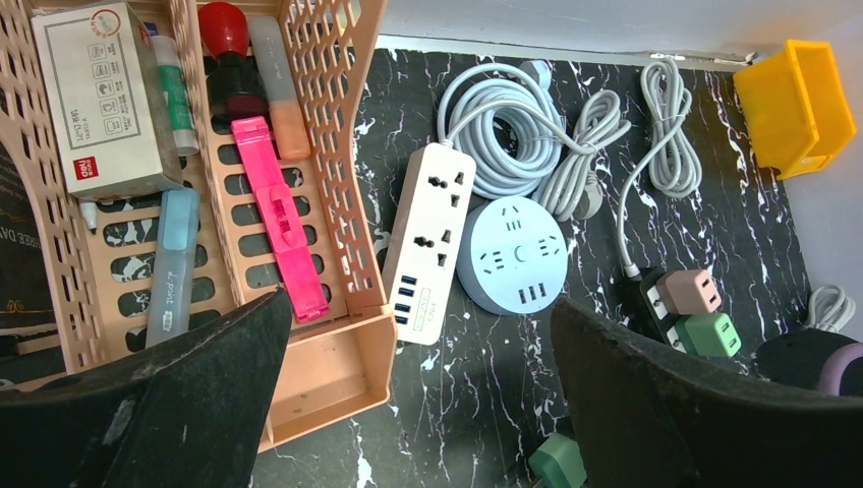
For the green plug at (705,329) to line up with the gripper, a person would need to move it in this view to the left.
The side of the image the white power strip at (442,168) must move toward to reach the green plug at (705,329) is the right.
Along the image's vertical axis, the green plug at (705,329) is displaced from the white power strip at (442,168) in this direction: down.
